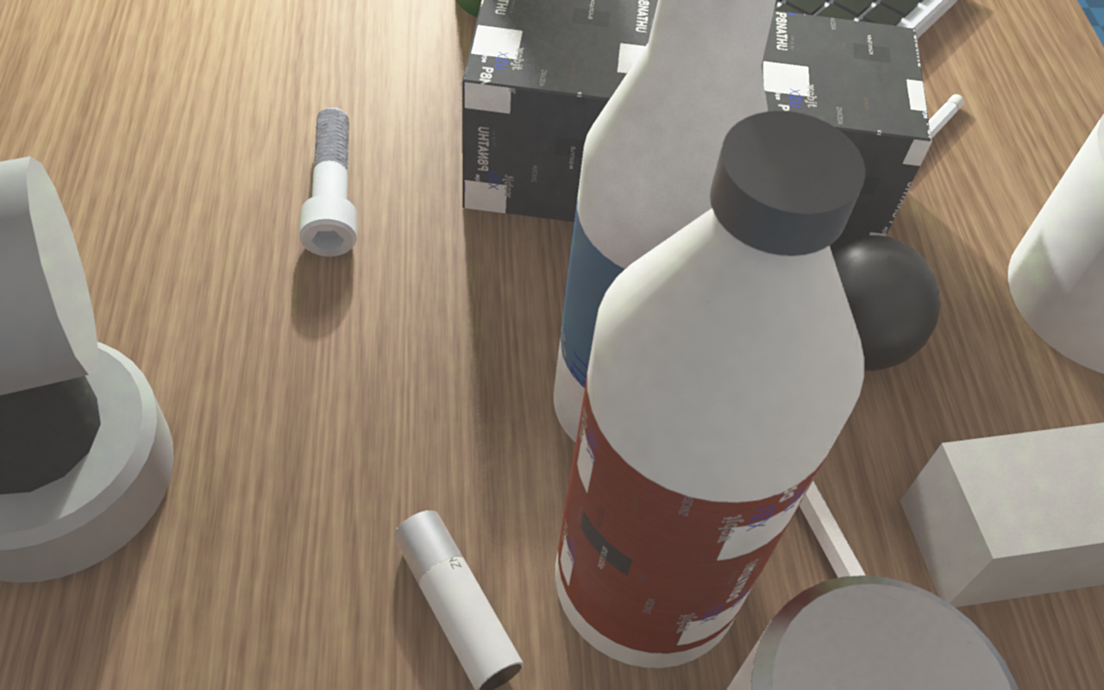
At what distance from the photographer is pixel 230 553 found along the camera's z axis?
0.385 metres

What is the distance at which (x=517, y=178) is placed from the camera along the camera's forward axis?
471 millimetres

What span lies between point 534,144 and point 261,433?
6.57 inches

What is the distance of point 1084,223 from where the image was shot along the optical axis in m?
0.428

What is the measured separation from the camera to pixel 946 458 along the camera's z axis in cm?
37.7

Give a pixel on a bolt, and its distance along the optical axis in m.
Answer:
[329,190], 0.466 m

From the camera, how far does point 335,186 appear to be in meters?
0.468

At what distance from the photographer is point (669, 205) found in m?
0.302

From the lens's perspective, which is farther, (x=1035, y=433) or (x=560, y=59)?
(x=560, y=59)

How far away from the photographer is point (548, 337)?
45.1 centimetres

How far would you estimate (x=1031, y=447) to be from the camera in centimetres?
38.1

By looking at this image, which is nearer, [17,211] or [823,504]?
[17,211]

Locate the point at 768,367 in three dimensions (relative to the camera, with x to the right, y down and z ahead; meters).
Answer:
(0.049, 0.005, 0.238)

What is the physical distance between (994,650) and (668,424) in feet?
0.322

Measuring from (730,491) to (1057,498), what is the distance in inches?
6.79

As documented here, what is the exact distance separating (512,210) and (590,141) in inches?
6.76

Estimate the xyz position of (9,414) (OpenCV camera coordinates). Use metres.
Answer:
(-0.168, 0.021, 0.323)

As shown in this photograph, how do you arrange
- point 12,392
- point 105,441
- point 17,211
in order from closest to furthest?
point 17,211, point 12,392, point 105,441

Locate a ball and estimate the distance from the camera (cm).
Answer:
[887,297], 40.9 cm
